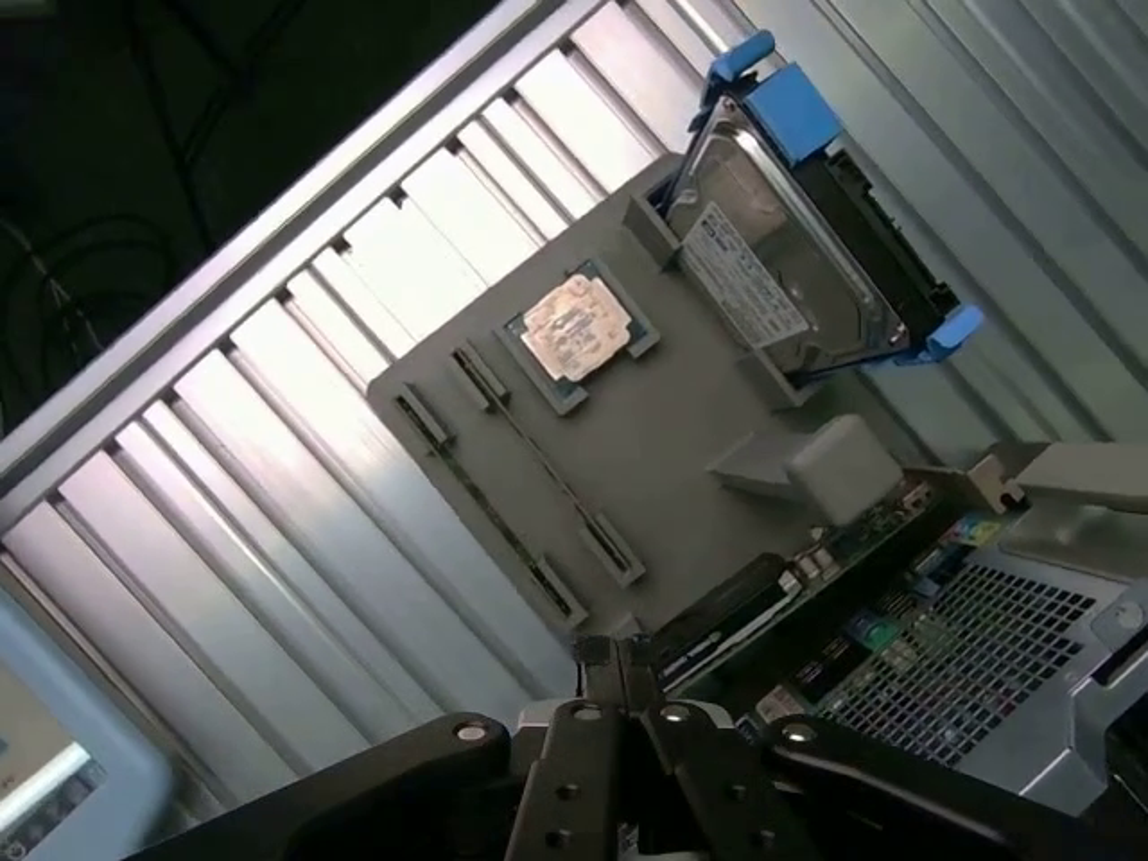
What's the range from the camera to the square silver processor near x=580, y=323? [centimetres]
35.1
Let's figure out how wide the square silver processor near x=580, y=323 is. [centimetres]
5.1
